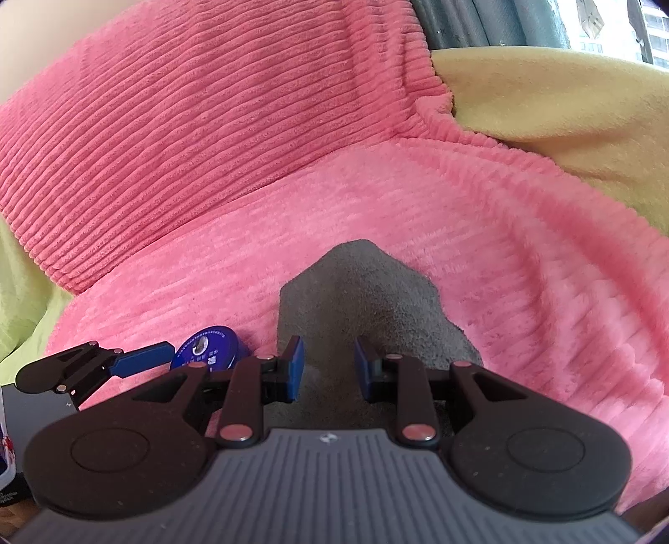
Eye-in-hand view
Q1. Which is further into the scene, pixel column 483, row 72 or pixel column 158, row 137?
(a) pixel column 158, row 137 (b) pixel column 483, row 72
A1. a

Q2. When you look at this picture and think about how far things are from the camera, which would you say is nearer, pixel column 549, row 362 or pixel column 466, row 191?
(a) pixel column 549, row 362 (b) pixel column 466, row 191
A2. a

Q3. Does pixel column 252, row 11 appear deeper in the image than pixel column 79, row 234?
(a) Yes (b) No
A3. b

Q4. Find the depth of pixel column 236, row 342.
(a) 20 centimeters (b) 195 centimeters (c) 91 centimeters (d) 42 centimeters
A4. a

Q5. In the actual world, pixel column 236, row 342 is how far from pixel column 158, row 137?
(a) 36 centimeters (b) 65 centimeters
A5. a

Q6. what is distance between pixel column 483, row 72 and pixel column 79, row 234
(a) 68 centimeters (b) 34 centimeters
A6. a

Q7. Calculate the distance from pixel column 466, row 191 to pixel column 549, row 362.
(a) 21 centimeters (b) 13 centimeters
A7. a

